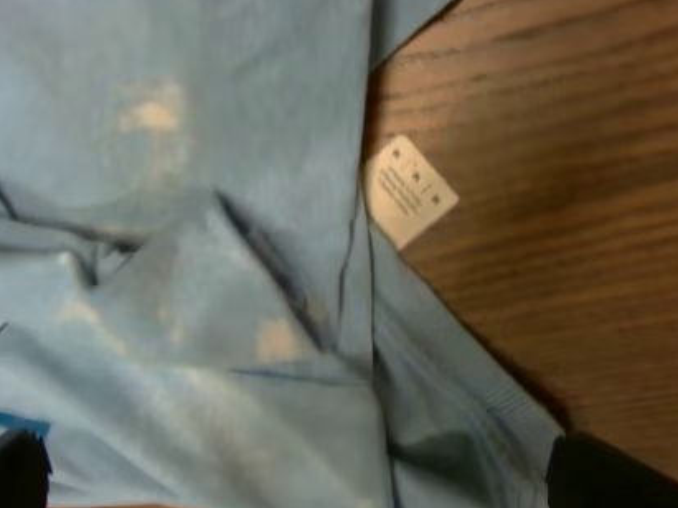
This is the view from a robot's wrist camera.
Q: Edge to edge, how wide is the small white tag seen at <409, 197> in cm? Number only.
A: 2.3
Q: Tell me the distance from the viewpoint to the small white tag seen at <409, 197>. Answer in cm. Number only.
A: 15.9
